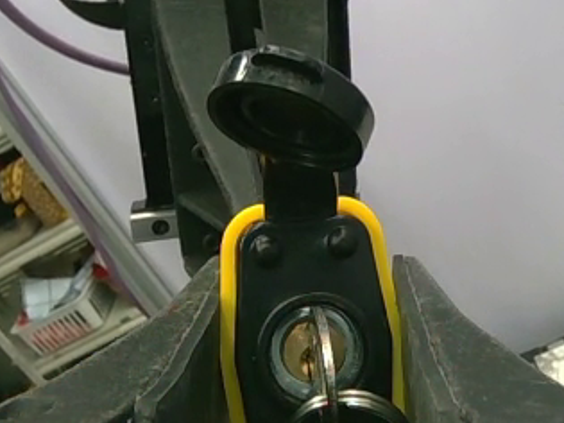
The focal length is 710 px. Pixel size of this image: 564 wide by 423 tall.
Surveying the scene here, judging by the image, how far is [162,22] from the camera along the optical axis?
196 millimetres

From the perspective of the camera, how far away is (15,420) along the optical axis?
0.074 meters

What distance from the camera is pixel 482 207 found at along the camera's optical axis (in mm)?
749

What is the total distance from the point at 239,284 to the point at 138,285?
0.660m

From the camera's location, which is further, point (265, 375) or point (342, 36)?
point (342, 36)

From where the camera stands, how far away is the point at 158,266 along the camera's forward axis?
0.778 metres

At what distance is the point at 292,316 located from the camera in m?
0.126

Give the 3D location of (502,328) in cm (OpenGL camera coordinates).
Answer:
(26.2, -13.9, -82.0)

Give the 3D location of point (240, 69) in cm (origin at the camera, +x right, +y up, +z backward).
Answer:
(-0.7, 2.5, -12.4)

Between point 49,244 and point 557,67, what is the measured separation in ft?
6.082

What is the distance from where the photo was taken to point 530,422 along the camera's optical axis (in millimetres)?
67

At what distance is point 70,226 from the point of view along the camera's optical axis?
221.2cm

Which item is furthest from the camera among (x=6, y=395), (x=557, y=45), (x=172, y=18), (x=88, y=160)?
(x=6, y=395)

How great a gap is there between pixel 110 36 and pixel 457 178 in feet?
1.234

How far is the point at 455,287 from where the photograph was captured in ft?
2.614

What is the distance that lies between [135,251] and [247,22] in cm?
58.0

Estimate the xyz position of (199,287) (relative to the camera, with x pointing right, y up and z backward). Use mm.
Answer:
(-15, -14, -129)

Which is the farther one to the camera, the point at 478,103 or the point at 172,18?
the point at 478,103

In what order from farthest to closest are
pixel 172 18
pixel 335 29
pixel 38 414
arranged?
pixel 335 29 > pixel 172 18 > pixel 38 414

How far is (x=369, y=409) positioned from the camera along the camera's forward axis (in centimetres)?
11.5

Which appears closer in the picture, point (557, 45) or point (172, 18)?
point (172, 18)

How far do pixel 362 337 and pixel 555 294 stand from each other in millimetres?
739

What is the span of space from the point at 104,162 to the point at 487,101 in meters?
0.392
